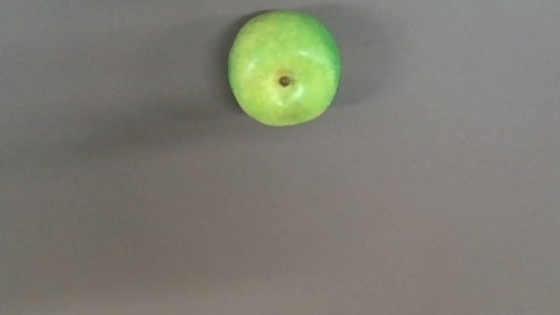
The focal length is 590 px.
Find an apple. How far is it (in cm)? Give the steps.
Pixel: (284, 56)
Edges: (284, 11), (284, 125)
Size in the image = 125 - 11 = 114 px
Actual size ≈ 7.9 cm
Distance from the camera = focal length · actual size / size in the image = 590 · 7.9 / 114 = 40.9 cm
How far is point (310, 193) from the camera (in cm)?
50.0
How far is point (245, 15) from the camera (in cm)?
44.4
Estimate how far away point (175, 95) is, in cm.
46.8
